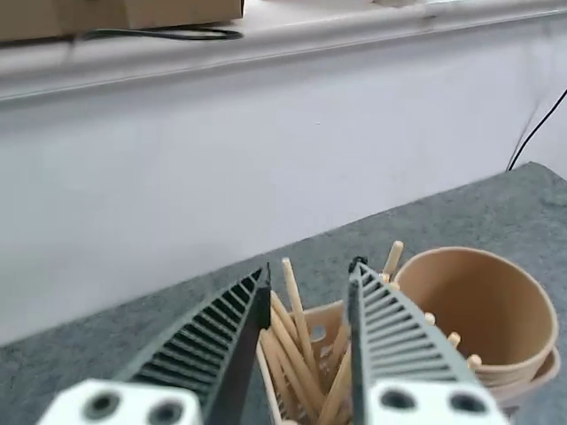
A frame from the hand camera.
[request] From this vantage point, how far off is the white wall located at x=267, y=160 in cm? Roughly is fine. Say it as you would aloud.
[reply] forty-one centimetres
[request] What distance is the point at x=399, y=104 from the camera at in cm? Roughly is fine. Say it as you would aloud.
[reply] forty-four centimetres
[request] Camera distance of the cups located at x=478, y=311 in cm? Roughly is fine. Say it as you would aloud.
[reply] twenty-three centimetres
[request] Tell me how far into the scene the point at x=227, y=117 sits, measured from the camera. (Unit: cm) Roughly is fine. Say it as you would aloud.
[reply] thirty-six centimetres
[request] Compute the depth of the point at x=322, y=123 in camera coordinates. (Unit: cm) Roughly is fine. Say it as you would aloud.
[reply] forty-one centimetres
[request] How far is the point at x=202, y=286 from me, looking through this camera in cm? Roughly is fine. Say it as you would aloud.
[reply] forty-five centimetres
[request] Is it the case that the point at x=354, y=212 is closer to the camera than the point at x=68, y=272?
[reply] no
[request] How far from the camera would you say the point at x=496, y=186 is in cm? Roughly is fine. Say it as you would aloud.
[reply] fifty-eight centimetres
